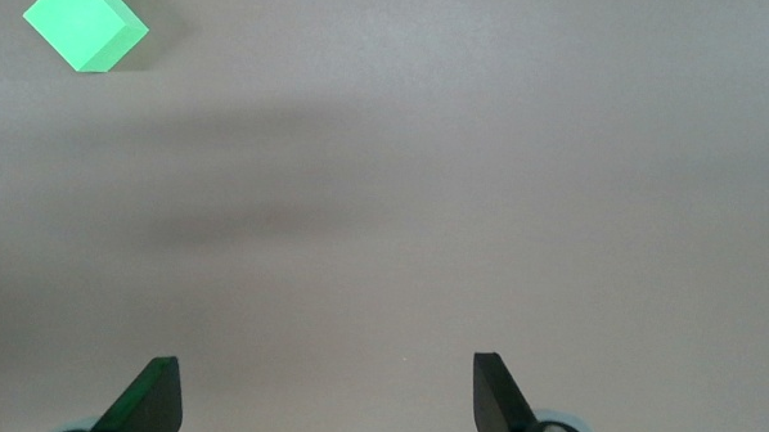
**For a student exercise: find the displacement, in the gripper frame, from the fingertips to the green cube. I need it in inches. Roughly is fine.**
left by 9 / up by 7 / forward by 11

